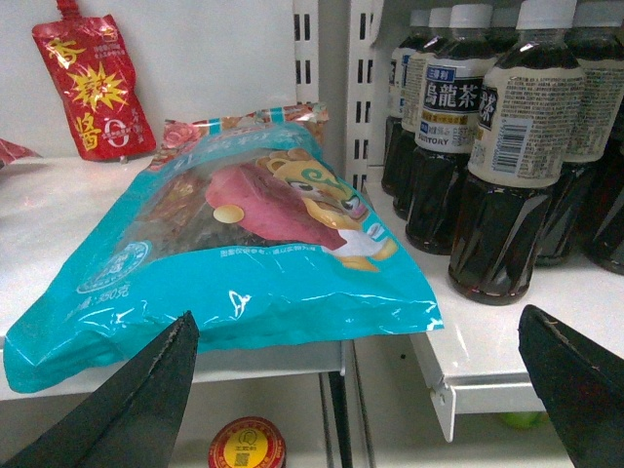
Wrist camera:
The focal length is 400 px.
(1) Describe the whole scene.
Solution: A large turquoise bag with a cartoon character on it lies on a white store-style shelf, with a red packet behind it. Dark bottles with white caps stand on the shelf to the right. Two dark gripper fingers reach in from the lower corners, and a round red-topped item sits on a lower level.
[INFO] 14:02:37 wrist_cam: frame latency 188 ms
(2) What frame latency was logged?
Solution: The logged frame latency was 188 ms.
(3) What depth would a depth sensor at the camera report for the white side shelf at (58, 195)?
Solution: 39.3 cm
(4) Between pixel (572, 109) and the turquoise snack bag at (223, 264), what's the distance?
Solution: 22.7 cm
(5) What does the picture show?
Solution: It shows a gripper facing white shelves that hold a turquoise bag, a red packet and dark bottles.
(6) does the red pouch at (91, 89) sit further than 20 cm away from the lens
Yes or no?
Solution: Yes
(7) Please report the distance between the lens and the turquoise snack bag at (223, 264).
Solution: 20.1 cm
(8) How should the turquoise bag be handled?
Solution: Grip it gently by an edge so the soft packaging isn't crushed or torn.
